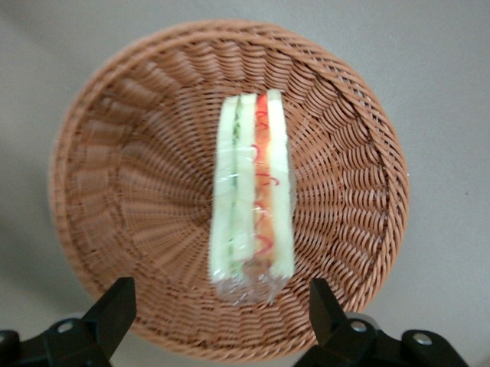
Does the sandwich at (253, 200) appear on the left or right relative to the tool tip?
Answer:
That's right.
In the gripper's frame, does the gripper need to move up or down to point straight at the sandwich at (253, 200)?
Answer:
Shift up.
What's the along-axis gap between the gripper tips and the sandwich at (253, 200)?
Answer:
0.025 meters from the fingertips.
